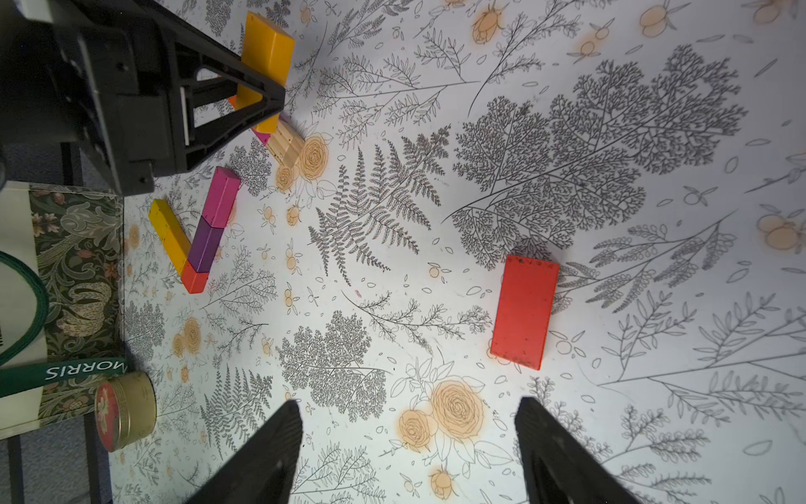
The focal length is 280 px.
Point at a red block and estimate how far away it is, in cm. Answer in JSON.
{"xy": [526, 311], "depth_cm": 16.8}
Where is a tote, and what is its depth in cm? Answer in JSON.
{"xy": [73, 262], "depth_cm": 43.1}
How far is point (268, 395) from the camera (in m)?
0.303
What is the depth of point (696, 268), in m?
0.144
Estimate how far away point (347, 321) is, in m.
0.252
